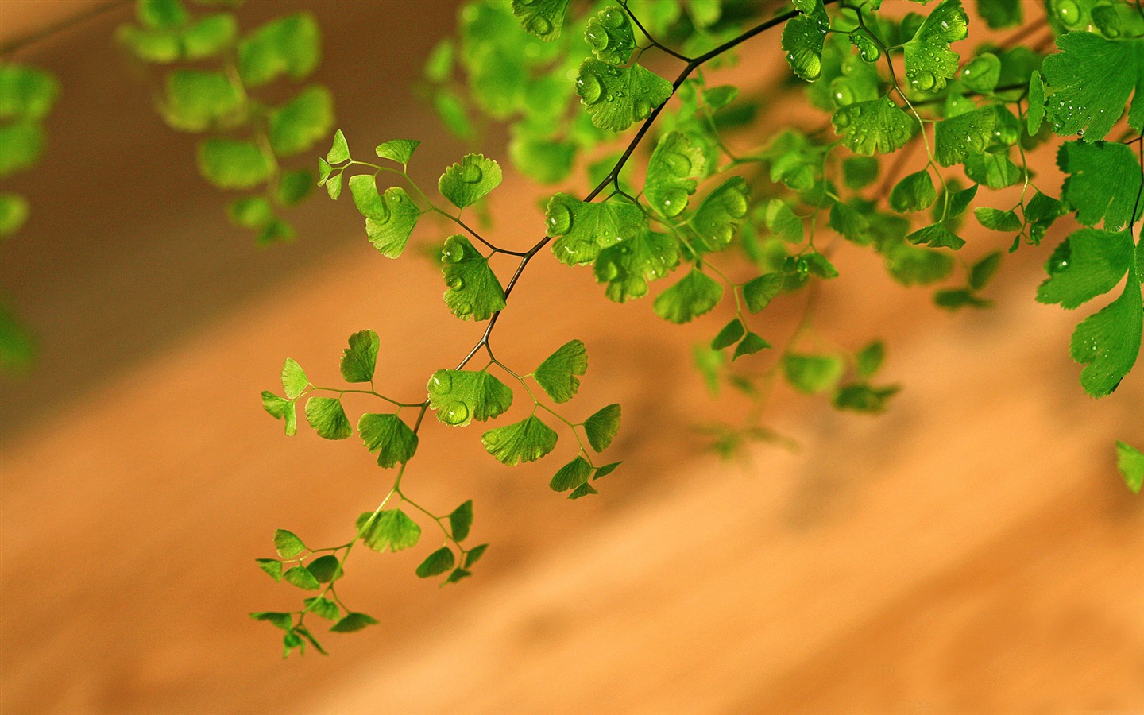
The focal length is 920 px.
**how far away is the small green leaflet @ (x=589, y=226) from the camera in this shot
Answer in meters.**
0.112 m

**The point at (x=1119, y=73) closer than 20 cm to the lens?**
Yep

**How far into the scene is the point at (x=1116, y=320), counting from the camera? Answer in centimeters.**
11.7 cm

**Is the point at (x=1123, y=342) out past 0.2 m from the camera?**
Nope

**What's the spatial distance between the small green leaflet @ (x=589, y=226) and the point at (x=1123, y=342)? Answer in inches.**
2.7 in

